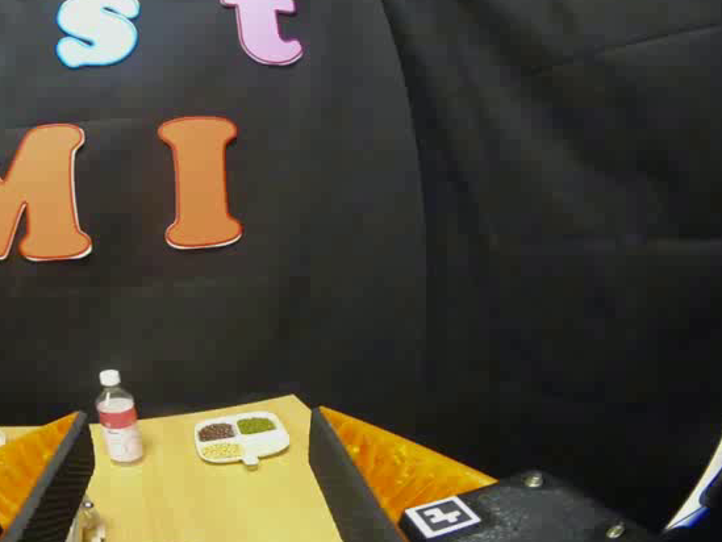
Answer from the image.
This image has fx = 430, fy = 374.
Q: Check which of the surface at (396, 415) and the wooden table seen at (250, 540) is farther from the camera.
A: The surface at (396, 415).
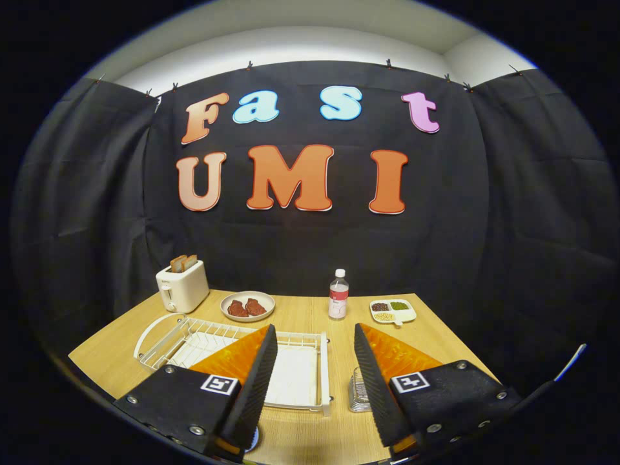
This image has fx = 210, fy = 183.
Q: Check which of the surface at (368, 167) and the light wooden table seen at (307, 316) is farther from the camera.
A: The surface at (368, 167).
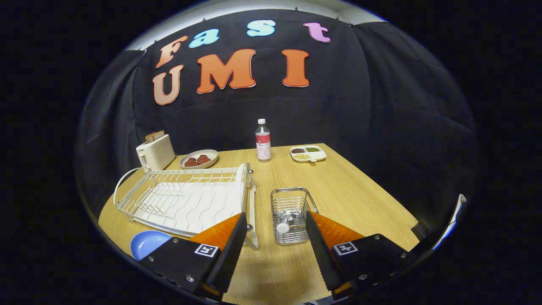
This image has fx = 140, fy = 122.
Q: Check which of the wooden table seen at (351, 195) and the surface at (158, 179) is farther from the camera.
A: The surface at (158, 179).
